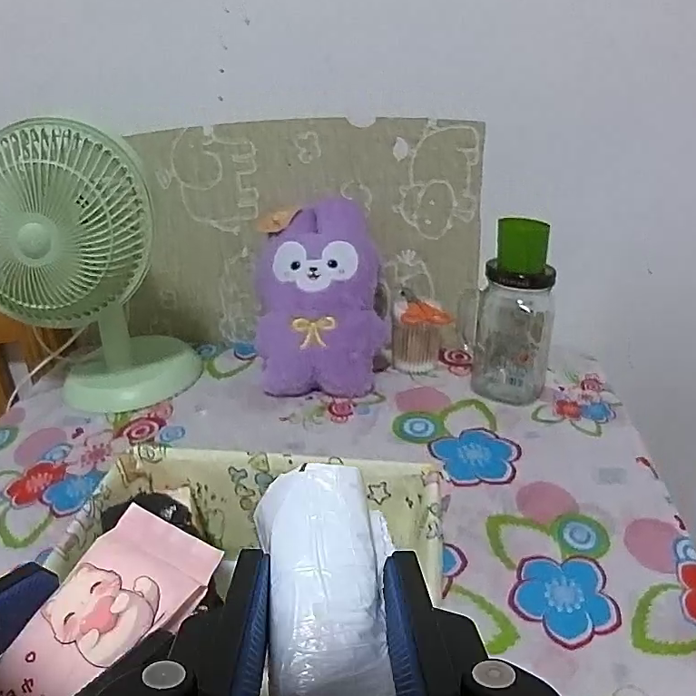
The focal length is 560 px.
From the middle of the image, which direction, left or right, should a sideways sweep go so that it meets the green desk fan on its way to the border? left
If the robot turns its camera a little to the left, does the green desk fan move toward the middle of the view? yes
